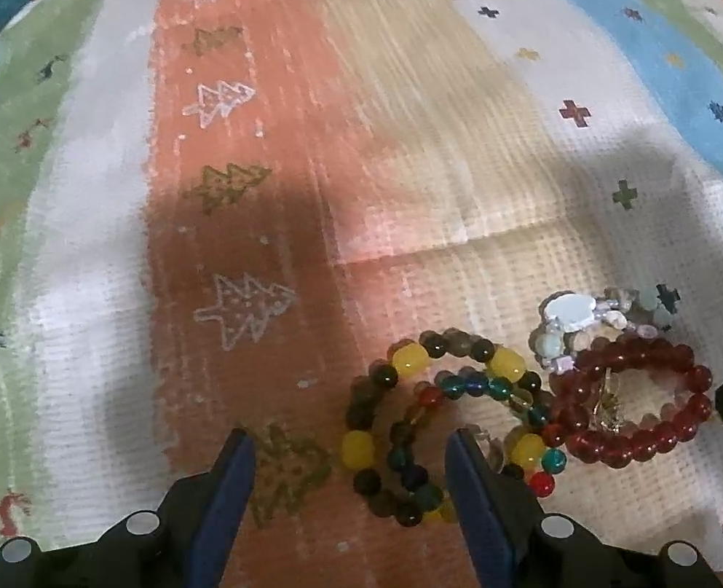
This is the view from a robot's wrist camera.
Would you say point <91, 143> is behind point <162, 434>, depth-wise, from the camera's view? yes
Where along the depth axis is point <650, 463>, counting from the camera? [cm] roughly 14.8 cm
farther from camera: point <478, 145> than point <55, 424>? yes
If you stretched a string from point <647, 272> straight to point <478, 145>, how long would it be? [cm] roughly 10.2 cm
Point <650, 463> is how far from point <55, 424>? [cm] roughly 25.2 cm
Work out how far point <703, 261> is from the camera's viewpoint. [cm] roughly 18.1 cm
Let me check the distance from point <703, 261> to point <91, 143>. [cm] roughly 34.1 cm
